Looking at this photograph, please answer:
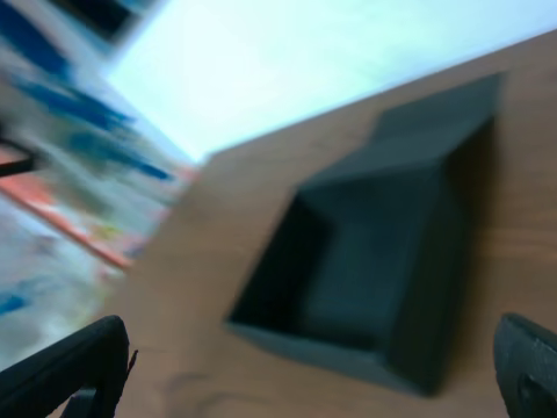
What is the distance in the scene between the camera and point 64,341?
8.3 cm

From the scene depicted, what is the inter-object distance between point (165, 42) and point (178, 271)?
1.868ft

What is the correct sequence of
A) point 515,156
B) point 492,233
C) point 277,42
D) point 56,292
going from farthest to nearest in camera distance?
1. point 56,292
2. point 277,42
3. point 515,156
4. point 492,233

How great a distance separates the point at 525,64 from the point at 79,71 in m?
1.125

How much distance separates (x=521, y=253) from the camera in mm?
294

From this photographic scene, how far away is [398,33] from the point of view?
0.597m

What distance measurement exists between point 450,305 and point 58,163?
1.145 m

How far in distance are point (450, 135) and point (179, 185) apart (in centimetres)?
105.2

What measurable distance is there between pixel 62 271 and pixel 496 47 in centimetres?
119.7

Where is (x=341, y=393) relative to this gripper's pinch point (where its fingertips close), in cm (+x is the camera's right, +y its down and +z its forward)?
(5.0, 13.0, 23.9)

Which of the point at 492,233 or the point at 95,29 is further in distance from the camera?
the point at 95,29

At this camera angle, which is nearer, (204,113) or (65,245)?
(204,113)

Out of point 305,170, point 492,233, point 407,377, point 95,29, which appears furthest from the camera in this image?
point 95,29

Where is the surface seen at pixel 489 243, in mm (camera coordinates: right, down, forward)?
(187, 30, 320)

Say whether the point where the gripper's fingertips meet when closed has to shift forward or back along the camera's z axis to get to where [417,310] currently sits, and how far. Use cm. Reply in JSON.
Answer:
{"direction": "forward", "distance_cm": 18.6}

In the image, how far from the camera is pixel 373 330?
349 mm

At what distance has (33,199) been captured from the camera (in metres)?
1.098

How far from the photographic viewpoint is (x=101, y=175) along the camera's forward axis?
1.177 metres

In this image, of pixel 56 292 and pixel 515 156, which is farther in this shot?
pixel 56 292

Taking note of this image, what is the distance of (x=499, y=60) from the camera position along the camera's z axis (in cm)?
45.9

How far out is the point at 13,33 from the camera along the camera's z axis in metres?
1.027

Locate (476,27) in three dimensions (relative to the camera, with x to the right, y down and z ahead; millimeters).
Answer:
(288, -265, 523)

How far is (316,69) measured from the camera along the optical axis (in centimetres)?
74.2

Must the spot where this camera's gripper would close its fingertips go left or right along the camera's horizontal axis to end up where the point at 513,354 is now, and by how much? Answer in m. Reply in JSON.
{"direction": "right", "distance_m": 0.045}

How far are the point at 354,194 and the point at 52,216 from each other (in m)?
1.017

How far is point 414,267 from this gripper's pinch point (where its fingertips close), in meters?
0.210

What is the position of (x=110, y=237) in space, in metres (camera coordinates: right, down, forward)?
(-0.514, 0.087, 1.196)
